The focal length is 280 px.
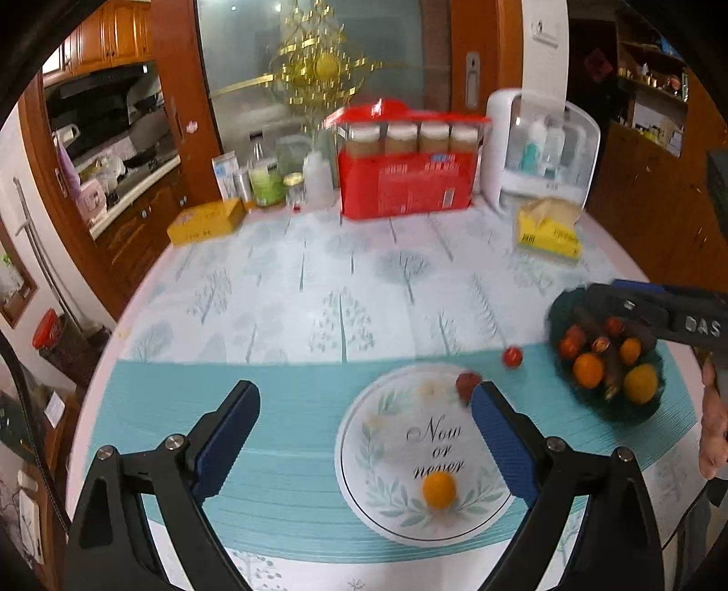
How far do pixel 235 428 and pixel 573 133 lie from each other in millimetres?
725

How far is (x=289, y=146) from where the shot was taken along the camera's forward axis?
52.2cm

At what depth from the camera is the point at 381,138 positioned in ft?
1.38

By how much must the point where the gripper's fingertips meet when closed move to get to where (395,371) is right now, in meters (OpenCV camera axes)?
(0.038, 0.039, 0.185)

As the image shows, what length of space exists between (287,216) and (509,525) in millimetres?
657

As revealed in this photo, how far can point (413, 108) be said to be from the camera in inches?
22.17

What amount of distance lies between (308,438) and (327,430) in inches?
0.85

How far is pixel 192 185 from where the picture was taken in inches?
24.99

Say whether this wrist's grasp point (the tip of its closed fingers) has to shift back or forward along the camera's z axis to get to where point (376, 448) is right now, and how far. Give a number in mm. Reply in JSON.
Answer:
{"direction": "forward", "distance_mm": 125}

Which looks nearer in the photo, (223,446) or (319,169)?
(223,446)

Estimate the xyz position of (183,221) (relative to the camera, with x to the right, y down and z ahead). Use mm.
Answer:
(-427, -205, 544)

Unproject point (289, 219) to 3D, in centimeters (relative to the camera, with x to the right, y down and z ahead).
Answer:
(-15.9, -19.3, 57.4)

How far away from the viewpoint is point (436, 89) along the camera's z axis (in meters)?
0.51

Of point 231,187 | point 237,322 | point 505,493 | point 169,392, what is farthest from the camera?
point 231,187

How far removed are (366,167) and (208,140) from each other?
0.45 metres

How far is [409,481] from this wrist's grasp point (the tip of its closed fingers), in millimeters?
171

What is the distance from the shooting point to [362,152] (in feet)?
1.39

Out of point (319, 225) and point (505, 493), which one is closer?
point (505, 493)

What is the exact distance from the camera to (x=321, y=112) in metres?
0.55

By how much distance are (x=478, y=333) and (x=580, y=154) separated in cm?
49.5

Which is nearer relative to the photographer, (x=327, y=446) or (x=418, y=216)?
(x=327, y=446)

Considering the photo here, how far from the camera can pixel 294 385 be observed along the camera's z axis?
309 millimetres

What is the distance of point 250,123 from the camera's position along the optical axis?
546 mm

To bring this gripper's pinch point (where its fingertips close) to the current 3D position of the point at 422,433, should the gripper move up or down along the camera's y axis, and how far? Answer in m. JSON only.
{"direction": "down", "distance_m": 0.094}

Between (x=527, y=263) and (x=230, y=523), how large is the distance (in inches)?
22.48

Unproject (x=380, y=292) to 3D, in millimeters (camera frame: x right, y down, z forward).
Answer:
(26, -22, 403)

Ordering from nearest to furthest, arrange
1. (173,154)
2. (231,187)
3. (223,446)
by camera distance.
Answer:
1. (223,446)
2. (231,187)
3. (173,154)
